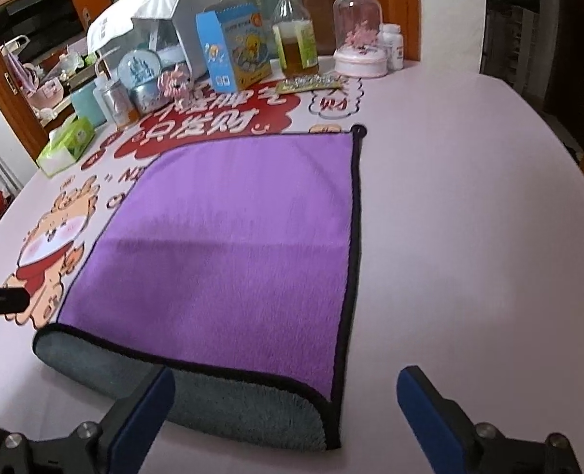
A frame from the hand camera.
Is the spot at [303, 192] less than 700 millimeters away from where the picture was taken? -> Yes
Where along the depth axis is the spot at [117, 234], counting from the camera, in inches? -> Estimated at 11.7 inches.
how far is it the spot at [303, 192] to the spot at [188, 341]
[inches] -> I'd say 6.8 inches.
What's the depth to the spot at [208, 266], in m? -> Roughly 0.247 meters from the viewpoint.
